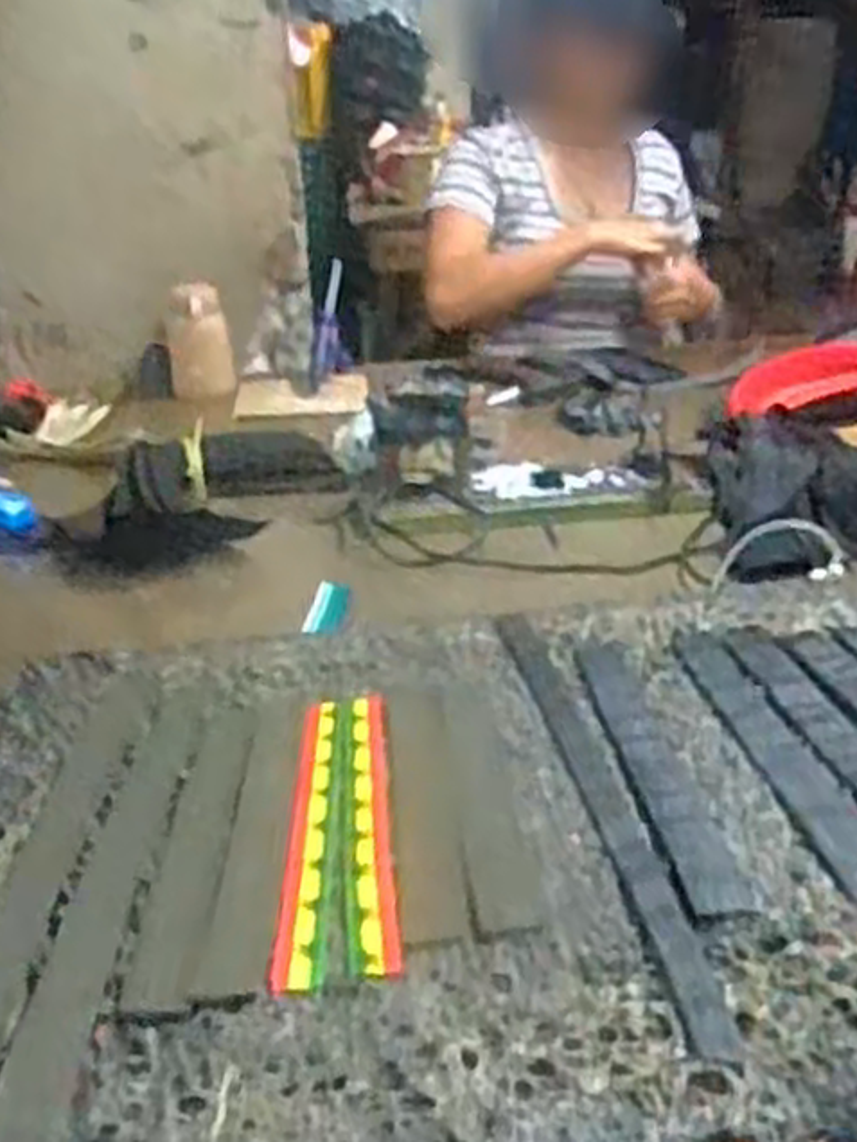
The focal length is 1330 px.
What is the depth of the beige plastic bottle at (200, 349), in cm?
176.8
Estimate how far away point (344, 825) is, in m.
0.64
